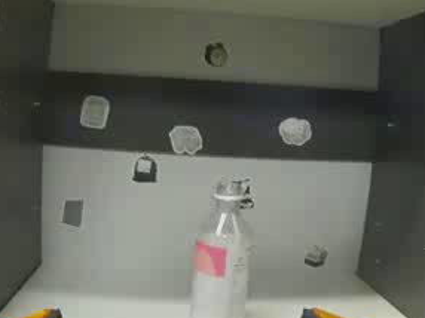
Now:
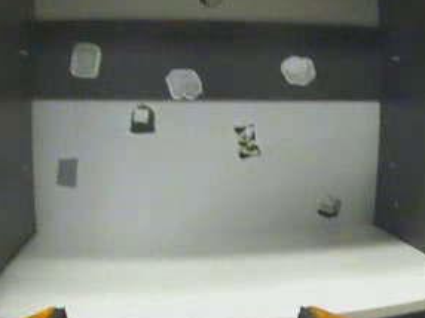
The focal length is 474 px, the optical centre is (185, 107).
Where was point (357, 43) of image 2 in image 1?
[354, 107]
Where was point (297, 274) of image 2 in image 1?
[280, 317]
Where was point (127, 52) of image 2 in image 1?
[133, 107]
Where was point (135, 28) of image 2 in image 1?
[143, 85]
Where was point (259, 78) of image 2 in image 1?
[257, 136]
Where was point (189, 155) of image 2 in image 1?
[187, 203]
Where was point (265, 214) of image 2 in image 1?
[254, 261]
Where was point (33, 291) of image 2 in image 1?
out of view
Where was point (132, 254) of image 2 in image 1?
[126, 294]
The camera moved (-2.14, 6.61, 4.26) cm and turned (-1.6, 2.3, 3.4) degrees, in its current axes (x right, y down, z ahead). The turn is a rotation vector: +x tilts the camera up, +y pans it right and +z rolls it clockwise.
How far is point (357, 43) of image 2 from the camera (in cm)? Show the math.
Match in image 1: (354, 107)
Lens distortion: too large to triangulate
Estimated depth ≈ 64.3 cm
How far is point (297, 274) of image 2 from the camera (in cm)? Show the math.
Match in image 1: (280, 317)
Lens distortion: too large to triangulate
Estimated depth ≈ 45.9 cm
